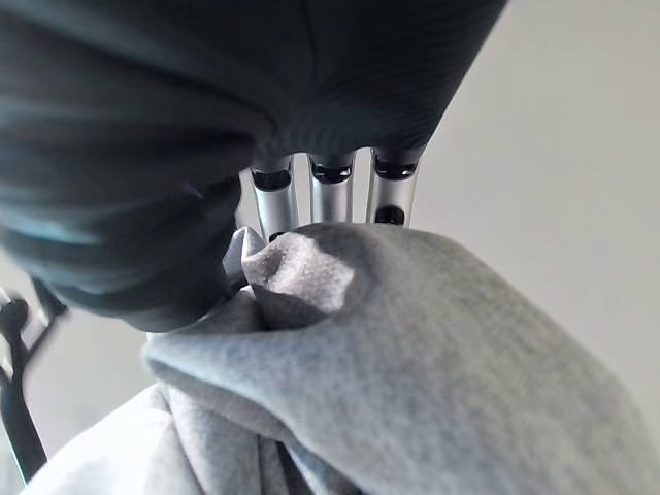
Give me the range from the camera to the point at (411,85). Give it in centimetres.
About 7.0 centimetres.
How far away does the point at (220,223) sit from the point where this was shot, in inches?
About 2.7 inches.
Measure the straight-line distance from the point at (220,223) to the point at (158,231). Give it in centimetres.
About 1.3 centimetres.
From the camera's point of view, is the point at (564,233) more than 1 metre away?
No.
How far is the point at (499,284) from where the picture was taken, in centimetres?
About 8.2 centimetres.
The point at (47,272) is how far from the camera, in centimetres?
About 6.2 centimetres.
